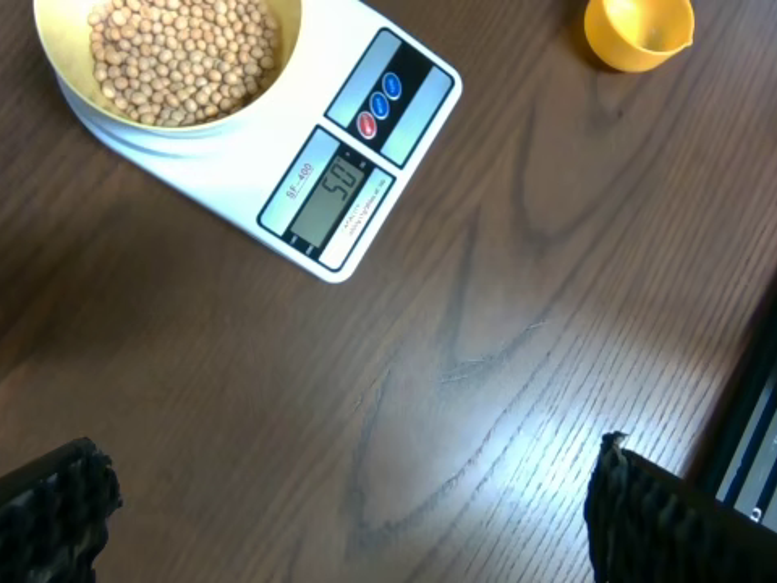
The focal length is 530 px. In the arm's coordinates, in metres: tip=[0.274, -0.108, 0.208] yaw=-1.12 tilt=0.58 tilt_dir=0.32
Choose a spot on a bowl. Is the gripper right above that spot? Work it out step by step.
Bowl: at (62, 25)
Where the gripper would land: (320, 393)
Offset right in the image: about -0.123 m
Offset up in the image: about 0.170 m
Image right, in the arm's axes = (cos(yaw), sin(yaw)) = (cos(-1.12), sin(-1.12)) = (0.436, -0.900)
Image up, in the arm's axes = (-sin(yaw), cos(yaw)) = (0.900, 0.436)
Move = offset right * image right + offset up * image up = -0.123 * (0.436, -0.900) + 0.170 * (0.900, 0.436) = (0.099, 0.185) m
Goal = tip + move = (0.274, -0.108) + (0.099, 0.185) = (0.373, 0.077) m
Distance to move = sqrt(0.099^2 + 0.185^2) = 0.210 m
Lined up (within 0.02 m)? 0.210 >= 0.02, so no
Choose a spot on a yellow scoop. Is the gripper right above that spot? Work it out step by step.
Yellow scoop: at (636, 29)
Where the gripper would land: (320, 393)
Offset right in the image: about 0.200 m
Offset up in the image: about 0.234 m
Image right, in the arm's axes = (cos(yaw), sin(yaw)) = (cos(-1.12), sin(-1.12)) = (0.436, -0.900)
Image up, in the arm's axes = (-sin(yaw), cos(yaw)) = (0.900, 0.436)
Move = offset right * image right + offset up * image up = 0.200 * (0.436, -0.900) + 0.234 * (0.900, 0.436) = (0.298, -0.078) m
Goal = tip + move = (0.274, -0.108) + (0.298, -0.078) = (0.572, -0.186) m
Distance to move = sqrt(0.298^2 + (-0.078)^2) = 0.308 m
Lined up (within 0.02 m)? 0.308 >= 0.02, so no
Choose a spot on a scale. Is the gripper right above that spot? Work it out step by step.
Scale: at (298, 172)
Where the gripper would land: (320, 393)
Offset right in the image: about -0.016 m
Offset up in the image: about 0.125 m
Image right, in the arm's axes = (cos(yaw), sin(yaw)) = (cos(-1.12), sin(-1.12)) = (0.436, -0.900)
Image up, in the arm's axes = (-sin(yaw), cos(yaw)) = (0.900, 0.436)
Move = offset right * image right + offset up * image up = -0.016 * (0.436, -0.900) + 0.125 * (0.900, 0.436) = (0.106, 0.069) m
Goal = tip + move = (0.274, -0.108) + (0.106, 0.069) = (0.380, -0.039) m
Distance to move = sqrt(0.106^2 + 0.069^2) = 0.126 m
Lined up (within 0.02 m)? 0.126 >= 0.02, so no
